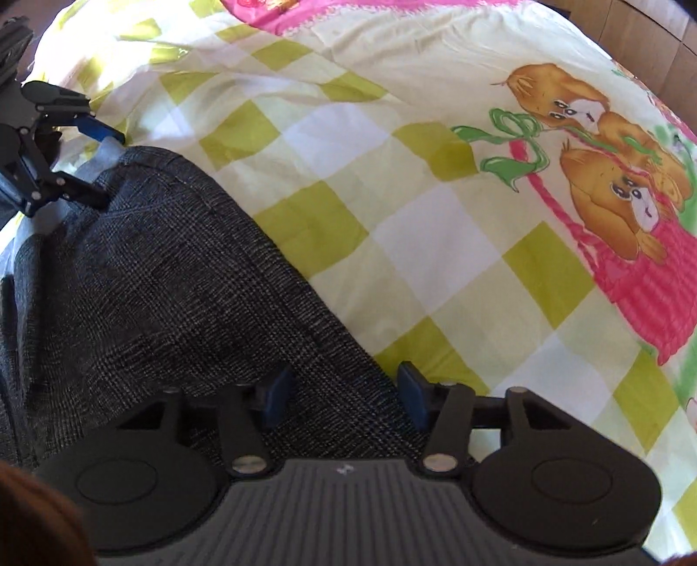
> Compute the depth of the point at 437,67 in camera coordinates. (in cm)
29.8 centimeters
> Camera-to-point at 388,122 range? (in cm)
22.7 centimeters
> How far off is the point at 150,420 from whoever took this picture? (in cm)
7.2 centimeters
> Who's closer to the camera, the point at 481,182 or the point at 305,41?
the point at 481,182
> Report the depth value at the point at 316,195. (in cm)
19.9 centimeters
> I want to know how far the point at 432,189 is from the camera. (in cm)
19.7 centimeters
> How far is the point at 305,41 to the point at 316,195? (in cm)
25.4 centimeters
